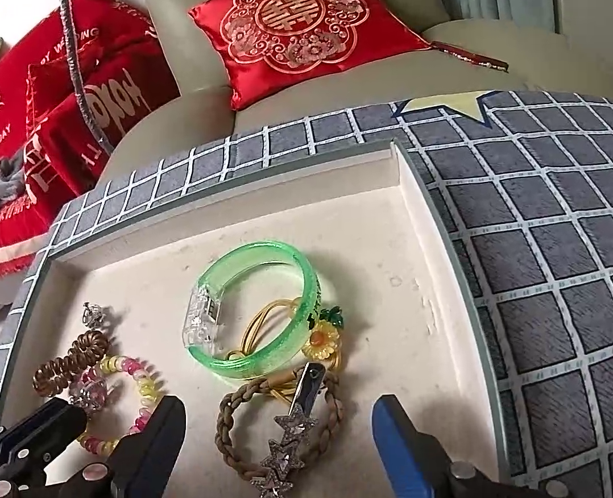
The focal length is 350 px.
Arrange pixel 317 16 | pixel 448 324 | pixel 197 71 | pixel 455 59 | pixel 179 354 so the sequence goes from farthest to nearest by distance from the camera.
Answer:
pixel 197 71
pixel 317 16
pixel 455 59
pixel 179 354
pixel 448 324

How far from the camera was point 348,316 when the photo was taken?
6.58 inches

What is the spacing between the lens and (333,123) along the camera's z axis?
0.297 metres

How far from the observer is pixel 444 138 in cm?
24.4

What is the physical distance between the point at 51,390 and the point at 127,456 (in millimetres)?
149

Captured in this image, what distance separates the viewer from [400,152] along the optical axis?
19.1 cm

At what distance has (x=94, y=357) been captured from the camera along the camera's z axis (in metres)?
0.183

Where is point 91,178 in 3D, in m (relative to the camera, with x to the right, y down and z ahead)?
(-0.489, -0.186, 0.697)

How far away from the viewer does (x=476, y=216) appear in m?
0.189

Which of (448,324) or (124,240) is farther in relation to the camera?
(124,240)

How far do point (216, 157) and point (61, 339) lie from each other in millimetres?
210

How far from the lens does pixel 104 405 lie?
167mm

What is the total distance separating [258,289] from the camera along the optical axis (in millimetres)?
192

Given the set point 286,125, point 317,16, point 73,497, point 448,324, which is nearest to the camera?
point 73,497

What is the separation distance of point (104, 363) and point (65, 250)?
0.392 ft

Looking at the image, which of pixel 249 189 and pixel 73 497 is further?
pixel 249 189

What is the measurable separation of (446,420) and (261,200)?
0.166 meters

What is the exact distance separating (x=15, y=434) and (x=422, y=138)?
1.075ft

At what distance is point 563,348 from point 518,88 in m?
0.464

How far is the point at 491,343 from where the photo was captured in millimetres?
141

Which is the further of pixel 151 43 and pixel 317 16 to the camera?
pixel 151 43

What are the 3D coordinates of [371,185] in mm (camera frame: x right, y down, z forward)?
(41, -41, 217)

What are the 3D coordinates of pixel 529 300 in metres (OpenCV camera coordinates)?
(0.112, 0.020, 0.148)
